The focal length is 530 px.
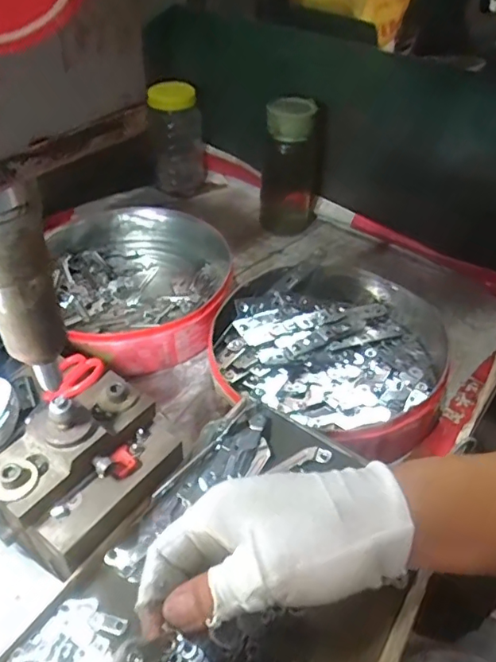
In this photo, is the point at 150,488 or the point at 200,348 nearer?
the point at 150,488

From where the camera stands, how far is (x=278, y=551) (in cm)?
23.4

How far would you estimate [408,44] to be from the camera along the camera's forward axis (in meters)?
1.07

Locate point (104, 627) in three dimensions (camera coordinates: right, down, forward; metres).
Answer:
(-0.091, 0.188, 0.336)

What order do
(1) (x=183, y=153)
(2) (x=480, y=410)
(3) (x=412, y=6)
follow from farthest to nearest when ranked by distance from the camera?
(3) (x=412, y=6) > (1) (x=183, y=153) > (2) (x=480, y=410)

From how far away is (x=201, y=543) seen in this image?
258 millimetres

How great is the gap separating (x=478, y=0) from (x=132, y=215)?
30.41 inches

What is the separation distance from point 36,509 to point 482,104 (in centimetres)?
58.4

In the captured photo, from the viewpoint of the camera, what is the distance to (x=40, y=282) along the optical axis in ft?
0.90

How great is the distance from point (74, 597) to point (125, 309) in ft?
1.18

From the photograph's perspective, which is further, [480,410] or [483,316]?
[483,316]

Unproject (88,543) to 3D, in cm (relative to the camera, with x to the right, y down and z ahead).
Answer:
(-10.4, 13.9, 34.8)

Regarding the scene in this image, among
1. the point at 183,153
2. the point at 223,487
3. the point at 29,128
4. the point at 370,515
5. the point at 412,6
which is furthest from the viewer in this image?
the point at 412,6

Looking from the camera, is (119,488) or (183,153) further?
(183,153)

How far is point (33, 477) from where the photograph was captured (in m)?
0.35

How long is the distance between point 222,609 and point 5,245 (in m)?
0.19

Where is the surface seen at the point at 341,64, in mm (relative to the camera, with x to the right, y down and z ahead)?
(120, -341, 682)

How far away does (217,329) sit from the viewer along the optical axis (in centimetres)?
57.0

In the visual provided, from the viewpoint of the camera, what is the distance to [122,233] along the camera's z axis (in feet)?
2.40

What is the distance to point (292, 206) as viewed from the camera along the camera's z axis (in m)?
0.80

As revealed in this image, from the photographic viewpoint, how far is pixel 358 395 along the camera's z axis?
0.55 meters

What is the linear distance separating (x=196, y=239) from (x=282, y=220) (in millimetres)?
147

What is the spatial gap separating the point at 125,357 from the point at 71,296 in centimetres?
14.4
